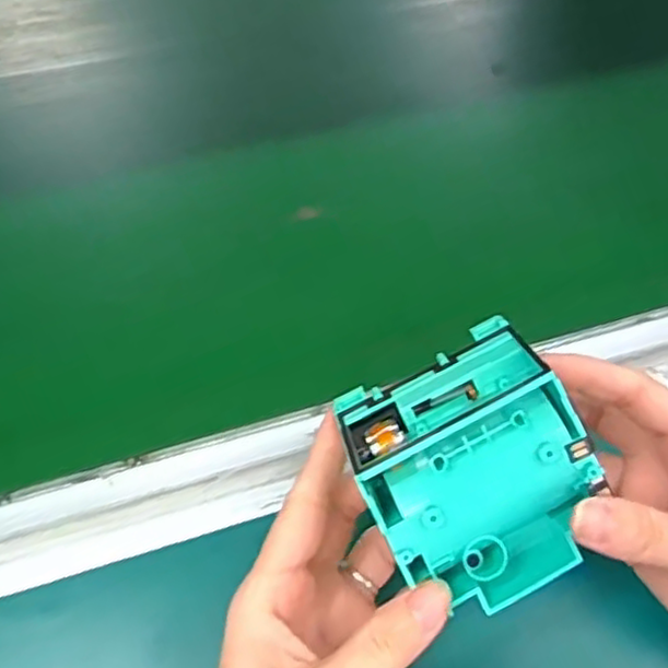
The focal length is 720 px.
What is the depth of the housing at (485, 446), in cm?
25.4
